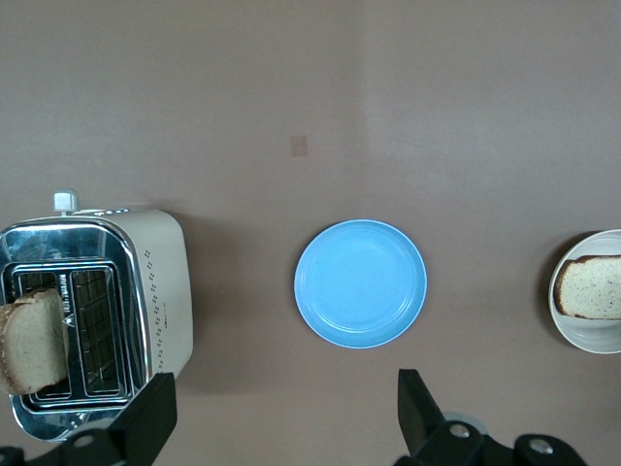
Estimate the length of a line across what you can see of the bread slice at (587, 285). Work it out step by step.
Real span ≈ 9.7 cm
Opposite edges: (587, 256), (587, 317)
Span in the image = 317 − 256 = 61 px
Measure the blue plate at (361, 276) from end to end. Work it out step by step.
Real span ≈ 19.9 cm
Opposite edges: (294, 283), (426, 283)
Span in the image = 426 − 294 = 132 px
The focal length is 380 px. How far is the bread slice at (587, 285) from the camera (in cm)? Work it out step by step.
Depth = focal length × real span ÷ span in the image = 380 × 9.7 ÷ 61 = 60.4 cm
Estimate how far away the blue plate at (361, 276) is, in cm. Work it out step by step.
Depth = focal length × real span ÷ span in the image = 380 × 19.9 ÷ 132 = 57.3 cm
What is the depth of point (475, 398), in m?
0.617
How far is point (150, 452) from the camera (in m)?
0.127
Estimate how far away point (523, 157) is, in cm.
56.6
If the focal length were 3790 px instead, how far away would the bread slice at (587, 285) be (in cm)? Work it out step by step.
Depth = focal length × real span ÷ span in the image = 3790 × 9.7 ÷ 61 = 602.7 cm
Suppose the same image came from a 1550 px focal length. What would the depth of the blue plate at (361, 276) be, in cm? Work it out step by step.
Depth = focal length × real span ÷ span in the image = 1550 × 19.9 ÷ 132 = 233.7 cm
